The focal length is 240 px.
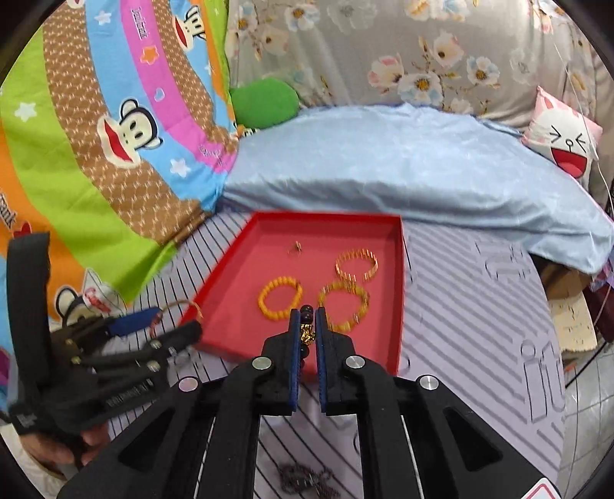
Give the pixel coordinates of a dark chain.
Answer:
(307, 479)

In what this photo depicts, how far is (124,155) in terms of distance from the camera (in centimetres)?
40.4

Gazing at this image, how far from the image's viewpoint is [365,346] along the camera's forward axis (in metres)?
0.243

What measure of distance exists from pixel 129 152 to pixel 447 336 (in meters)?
0.715

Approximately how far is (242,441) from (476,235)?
16.91 inches

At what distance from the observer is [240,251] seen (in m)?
0.364

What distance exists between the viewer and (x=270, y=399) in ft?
0.216

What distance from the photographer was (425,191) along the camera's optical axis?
1.359ft

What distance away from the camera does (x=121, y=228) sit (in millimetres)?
393

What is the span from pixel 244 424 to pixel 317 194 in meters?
0.486

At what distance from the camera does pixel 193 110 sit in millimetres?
592

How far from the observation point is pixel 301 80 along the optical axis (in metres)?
0.946

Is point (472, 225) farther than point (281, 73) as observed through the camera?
No

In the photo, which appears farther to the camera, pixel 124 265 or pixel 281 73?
pixel 281 73

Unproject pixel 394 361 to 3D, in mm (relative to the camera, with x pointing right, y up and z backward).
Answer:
(76, -91, -186)

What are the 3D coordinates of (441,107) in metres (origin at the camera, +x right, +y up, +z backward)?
(0.645, 0.732, -0.850)

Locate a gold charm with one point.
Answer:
[307,334]

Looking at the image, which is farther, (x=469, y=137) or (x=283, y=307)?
(x=469, y=137)

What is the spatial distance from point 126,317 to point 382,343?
260 mm
